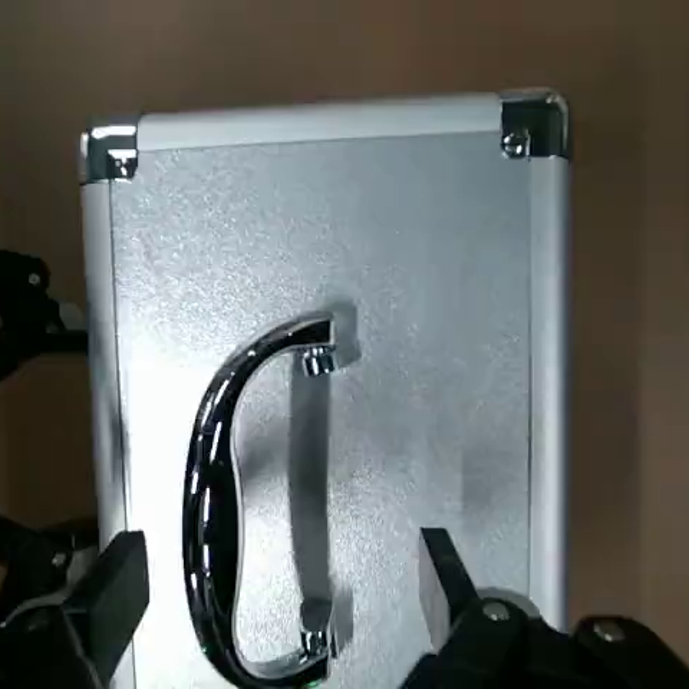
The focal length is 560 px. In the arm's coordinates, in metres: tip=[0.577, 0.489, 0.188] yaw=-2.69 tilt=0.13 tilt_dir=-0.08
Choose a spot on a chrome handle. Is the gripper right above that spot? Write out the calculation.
Chrome handle: at (211, 503)
Where the gripper would land: (301, 509)
Error right in the image: about -0.019 m
Error up in the image: about 0.013 m
Image right, in the arm's axes = (cos(yaw), sin(yaw)) = (cos(-2.69), sin(-2.69)) = (-0.900, -0.436)
Image up, in the arm's axes = (-sin(yaw), cos(yaw)) = (0.436, -0.900)
Move = error right * image right + error up * image up = -0.019 * (-0.900, -0.436) + 0.013 * (0.436, -0.900) = (0.023, -0.003) m
Target = tip + move = (0.577, 0.489) + (0.023, -0.003) = (0.600, 0.486) m
Length of the move = sqrt(0.023^2 + (-0.003)^2) = 0.023 m
Lined up (within 0.02 m)? 0.023 >= 0.02, so no
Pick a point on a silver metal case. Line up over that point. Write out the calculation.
Silver metal case: at (409, 218)
Where the gripper would land: (301, 509)
Error right in the image: about 0.035 m
Error up in the image: about 0.093 m
Image right, in the arm's axes = (cos(yaw), sin(yaw)) = (cos(-2.69), sin(-2.69)) = (-0.900, -0.436)
Image up, in the arm's axes = (-sin(yaw), cos(yaw)) = (0.436, -0.900)
Move = error right * image right + error up * image up = 0.035 * (-0.900, -0.436) + 0.093 * (0.436, -0.900) = (0.009, -0.099) m
Target = tip + move = (0.577, 0.489) + (0.009, -0.099) = (0.586, 0.390) m
Length of the move = sqrt(0.009^2 + (-0.099)^2) = 0.099 m
Already lined up (within 0.02 m)? 0.099 >= 0.02, so no
